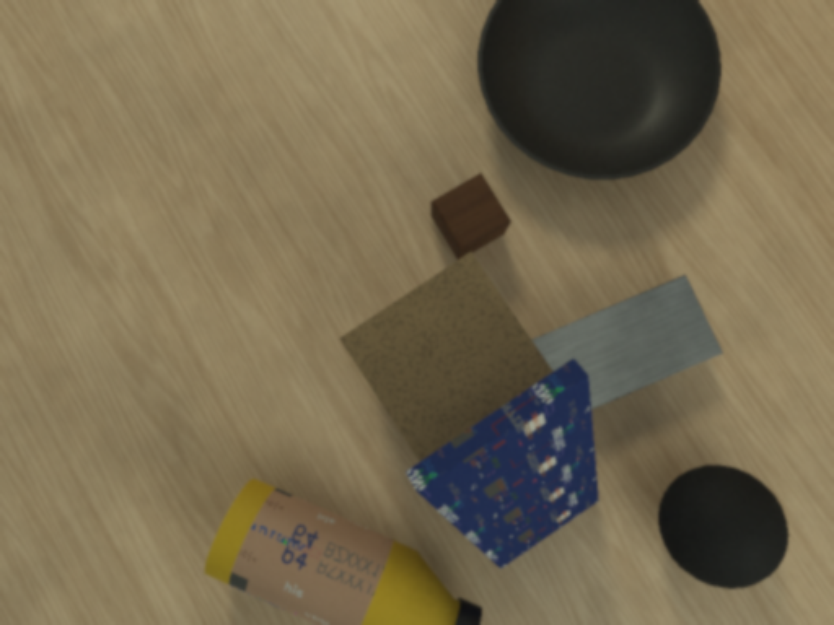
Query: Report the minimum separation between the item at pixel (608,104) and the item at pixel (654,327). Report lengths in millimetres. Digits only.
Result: 67
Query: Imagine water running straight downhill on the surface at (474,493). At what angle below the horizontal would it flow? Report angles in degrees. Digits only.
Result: 63
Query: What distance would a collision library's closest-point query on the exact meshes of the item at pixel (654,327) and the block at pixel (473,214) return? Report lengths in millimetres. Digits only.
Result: 66
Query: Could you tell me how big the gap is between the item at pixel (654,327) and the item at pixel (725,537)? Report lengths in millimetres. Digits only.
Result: 53
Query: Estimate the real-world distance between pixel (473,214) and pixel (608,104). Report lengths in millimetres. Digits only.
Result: 128
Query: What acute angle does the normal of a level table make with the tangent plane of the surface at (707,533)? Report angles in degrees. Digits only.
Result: 54
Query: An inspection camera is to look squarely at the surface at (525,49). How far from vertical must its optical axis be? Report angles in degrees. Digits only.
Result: 26
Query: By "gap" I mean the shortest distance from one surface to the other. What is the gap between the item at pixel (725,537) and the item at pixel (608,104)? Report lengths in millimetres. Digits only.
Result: 176
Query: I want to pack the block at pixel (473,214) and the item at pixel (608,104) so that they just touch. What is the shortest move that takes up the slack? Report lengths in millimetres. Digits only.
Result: 28
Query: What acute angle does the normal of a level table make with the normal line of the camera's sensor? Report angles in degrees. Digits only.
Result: 7
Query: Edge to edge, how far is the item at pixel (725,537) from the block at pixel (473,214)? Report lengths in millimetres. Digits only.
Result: 178
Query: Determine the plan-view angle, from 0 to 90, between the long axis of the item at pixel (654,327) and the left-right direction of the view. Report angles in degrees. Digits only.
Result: 23
